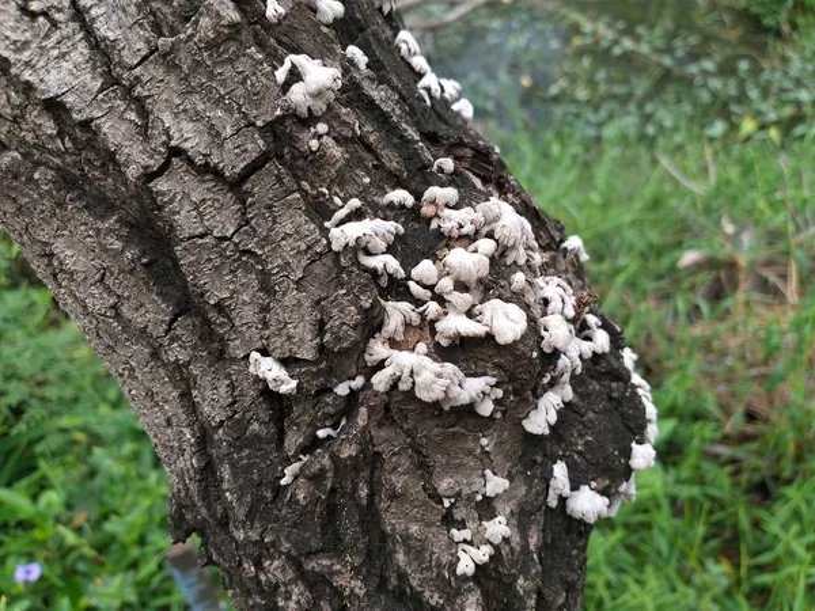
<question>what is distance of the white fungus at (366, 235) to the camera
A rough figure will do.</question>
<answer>376 millimetres</answer>
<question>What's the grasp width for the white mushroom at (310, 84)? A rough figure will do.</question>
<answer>25 millimetres</answer>
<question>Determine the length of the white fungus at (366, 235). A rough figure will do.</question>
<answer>30 millimetres</answer>
